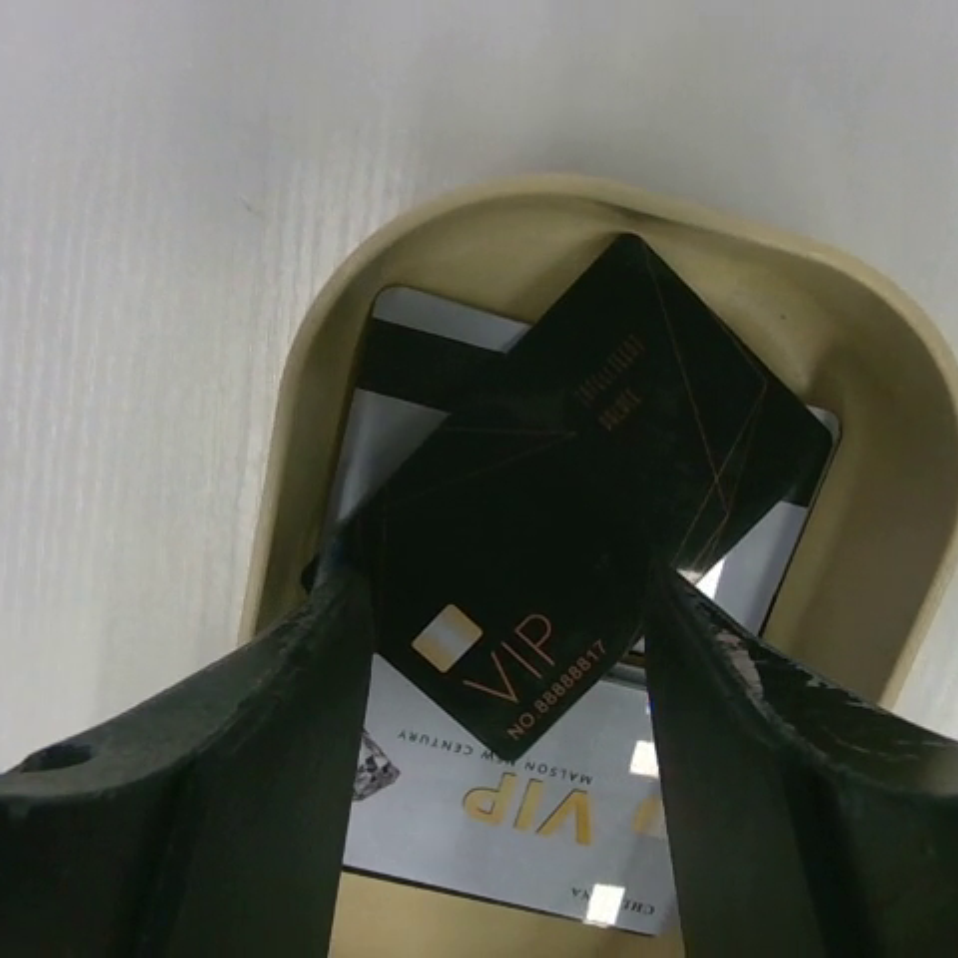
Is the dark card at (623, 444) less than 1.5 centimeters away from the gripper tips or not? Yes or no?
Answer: No
